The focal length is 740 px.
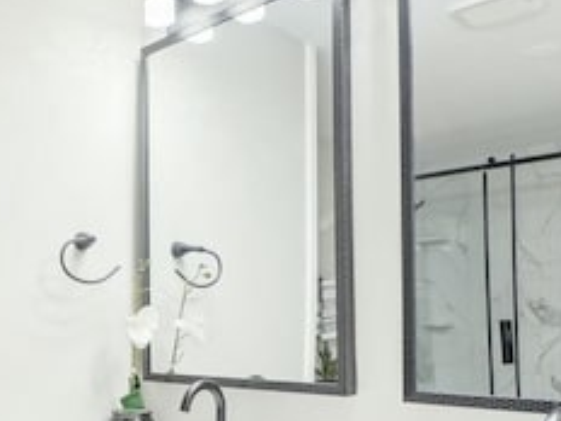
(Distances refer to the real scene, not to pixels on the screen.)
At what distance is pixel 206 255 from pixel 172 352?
0.96ft

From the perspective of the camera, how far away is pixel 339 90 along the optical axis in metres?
1.82

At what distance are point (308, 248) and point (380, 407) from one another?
41cm

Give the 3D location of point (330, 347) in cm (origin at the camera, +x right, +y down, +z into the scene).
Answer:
(11, 32, 175)

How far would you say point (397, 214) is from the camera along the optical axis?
1707 mm

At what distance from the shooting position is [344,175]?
178 centimetres

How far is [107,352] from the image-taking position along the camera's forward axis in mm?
2037

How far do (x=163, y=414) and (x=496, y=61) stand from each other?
3.99 ft

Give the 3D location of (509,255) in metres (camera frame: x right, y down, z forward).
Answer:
(0.43, 0.10, 1.57)

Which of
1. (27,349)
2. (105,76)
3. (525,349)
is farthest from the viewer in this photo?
(105,76)

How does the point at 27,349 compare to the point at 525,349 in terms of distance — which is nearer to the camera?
the point at 525,349

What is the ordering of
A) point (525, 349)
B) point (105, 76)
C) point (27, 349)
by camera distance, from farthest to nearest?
point (105, 76)
point (27, 349)
point (525, 349)

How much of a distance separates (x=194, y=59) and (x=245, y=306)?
718 mm

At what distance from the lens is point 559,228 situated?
1.52m

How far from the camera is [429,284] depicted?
1640 millimetres

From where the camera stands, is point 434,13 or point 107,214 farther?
point 107,214

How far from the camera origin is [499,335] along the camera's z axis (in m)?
1.55

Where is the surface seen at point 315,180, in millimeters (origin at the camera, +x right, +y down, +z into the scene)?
(70, -65, 1841)

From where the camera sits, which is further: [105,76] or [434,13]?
[105,76]

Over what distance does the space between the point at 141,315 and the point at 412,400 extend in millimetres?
777

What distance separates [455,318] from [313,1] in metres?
0.83

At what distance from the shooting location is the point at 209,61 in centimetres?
213

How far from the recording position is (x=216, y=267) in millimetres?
2032
